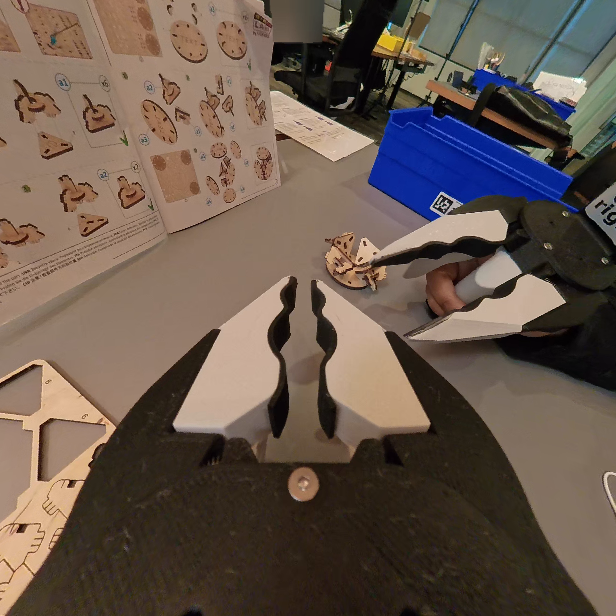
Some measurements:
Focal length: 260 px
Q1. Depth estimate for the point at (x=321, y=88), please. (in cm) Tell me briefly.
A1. The depth is 185.5 centimeters.

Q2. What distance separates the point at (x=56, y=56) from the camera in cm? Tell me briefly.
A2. 14.4 centimeters, roughly.

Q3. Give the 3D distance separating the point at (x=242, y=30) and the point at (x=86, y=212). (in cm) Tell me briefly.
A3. Roughly 22.7 centimeters.

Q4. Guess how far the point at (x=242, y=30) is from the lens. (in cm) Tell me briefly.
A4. 24.4 centimeters, roughly.

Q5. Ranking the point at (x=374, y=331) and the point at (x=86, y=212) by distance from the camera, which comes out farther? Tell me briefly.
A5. the point at (x=86, y=212)

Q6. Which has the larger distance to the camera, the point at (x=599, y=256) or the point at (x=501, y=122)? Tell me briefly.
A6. That's the point at (x=501, y=122).

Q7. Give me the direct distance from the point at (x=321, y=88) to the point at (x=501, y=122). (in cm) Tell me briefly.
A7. They're about 125.1 centimeters apart.

